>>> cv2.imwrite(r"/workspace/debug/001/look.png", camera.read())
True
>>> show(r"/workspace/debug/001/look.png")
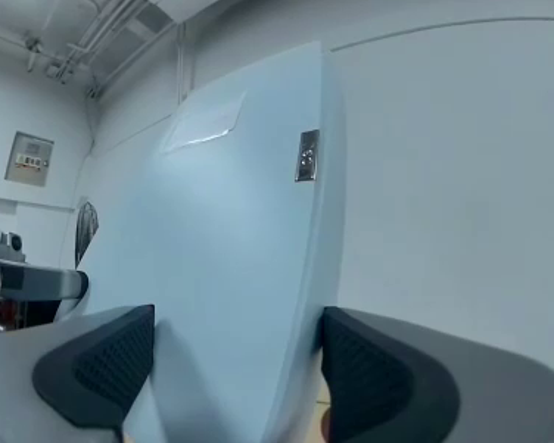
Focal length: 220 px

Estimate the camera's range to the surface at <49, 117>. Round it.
149 cm

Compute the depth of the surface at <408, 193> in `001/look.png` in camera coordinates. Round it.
76 cm

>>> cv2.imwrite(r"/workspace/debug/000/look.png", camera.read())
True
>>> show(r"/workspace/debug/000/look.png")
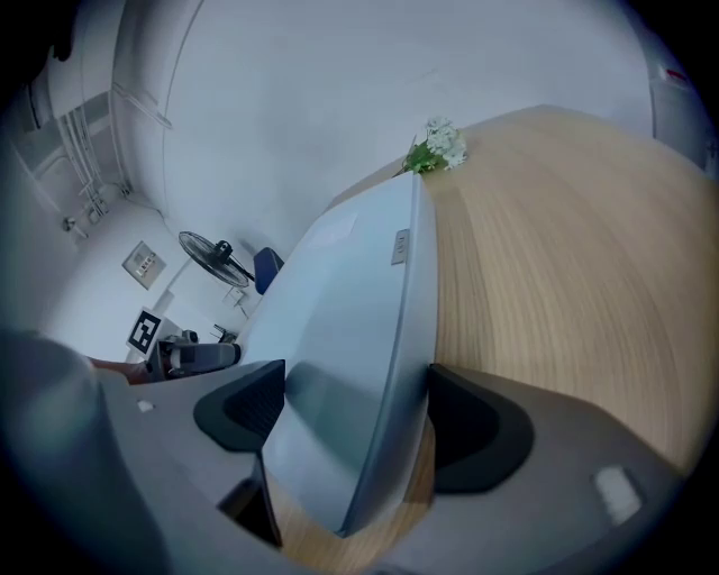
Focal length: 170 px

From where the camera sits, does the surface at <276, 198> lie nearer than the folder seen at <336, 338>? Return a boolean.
False

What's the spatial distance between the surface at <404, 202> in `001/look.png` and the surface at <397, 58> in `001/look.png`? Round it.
63 cm

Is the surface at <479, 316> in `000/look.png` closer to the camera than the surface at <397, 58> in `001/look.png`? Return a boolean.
True

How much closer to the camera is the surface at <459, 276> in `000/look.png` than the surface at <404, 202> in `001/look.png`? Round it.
62 cm

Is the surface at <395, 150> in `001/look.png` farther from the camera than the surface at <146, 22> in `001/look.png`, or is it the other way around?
The surface at <146, 22> in `001/look.png`

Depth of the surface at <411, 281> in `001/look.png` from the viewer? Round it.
73 cm

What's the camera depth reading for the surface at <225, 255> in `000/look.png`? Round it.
122 cm

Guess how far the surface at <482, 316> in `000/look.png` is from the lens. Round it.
11 cm

